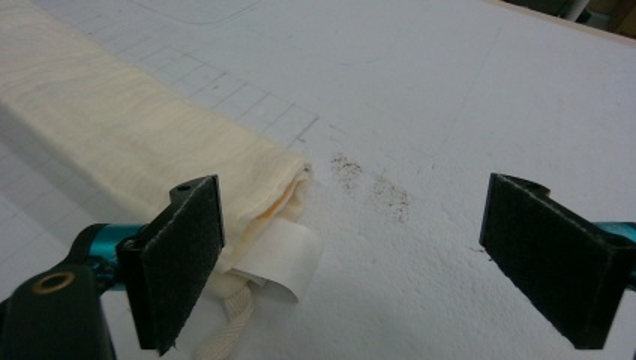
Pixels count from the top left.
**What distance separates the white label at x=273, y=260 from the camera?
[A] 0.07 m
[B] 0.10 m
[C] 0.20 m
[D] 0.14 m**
D

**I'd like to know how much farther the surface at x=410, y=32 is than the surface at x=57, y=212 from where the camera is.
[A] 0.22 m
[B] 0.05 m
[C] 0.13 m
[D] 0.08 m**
C

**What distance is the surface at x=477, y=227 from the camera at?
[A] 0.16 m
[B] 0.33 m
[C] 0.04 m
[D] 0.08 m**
A

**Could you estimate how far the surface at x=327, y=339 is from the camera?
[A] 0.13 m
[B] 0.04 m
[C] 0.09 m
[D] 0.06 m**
A

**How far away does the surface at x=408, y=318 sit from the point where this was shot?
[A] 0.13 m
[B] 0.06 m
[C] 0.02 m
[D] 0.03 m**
A

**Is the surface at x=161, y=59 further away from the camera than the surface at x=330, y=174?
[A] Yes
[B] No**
A

